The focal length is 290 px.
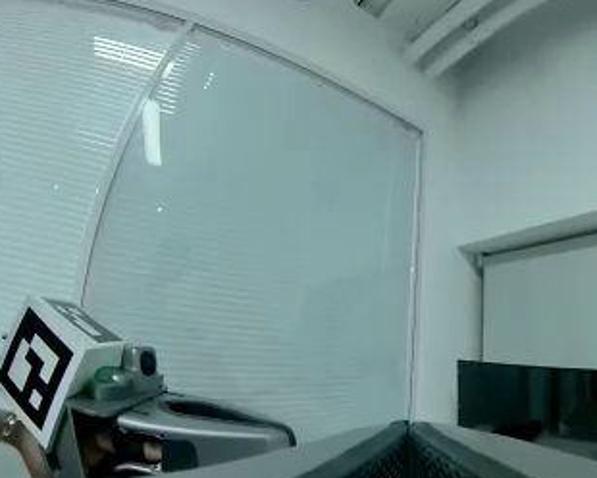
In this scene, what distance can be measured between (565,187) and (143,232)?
5.252ft

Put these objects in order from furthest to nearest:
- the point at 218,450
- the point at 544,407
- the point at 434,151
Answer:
the point at 434,151 > the point at 544,407 > the point at 218,450

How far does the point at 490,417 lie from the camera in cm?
78.1

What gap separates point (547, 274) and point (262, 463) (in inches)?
56.42

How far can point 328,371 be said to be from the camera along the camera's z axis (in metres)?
1.05

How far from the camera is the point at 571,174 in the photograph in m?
0.86

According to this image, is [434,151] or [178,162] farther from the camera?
[434,151]

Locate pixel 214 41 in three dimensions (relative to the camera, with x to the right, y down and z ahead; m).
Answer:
(-0.403, -0.834, 1.213)

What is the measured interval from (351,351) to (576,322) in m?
0.97

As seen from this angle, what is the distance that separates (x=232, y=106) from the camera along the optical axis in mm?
1174

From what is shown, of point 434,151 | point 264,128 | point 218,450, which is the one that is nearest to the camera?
point 218,450

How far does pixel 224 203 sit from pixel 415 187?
903mm

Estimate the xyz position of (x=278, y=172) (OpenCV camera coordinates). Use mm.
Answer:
(-83, -257, 1179)

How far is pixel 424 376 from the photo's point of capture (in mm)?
1144

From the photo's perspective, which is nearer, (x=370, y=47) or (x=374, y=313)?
(x=374, y=313)

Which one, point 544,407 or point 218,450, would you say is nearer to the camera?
point 218,450

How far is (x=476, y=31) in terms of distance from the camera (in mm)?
1254

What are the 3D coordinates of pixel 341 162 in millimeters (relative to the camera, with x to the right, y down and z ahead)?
(179, -338, 1286)

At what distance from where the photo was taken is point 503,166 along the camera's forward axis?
1227 millimetres

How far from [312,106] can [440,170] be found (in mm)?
763

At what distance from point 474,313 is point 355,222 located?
2.669 ft

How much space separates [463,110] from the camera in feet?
5.38

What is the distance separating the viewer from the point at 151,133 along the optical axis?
105.6 centimetres
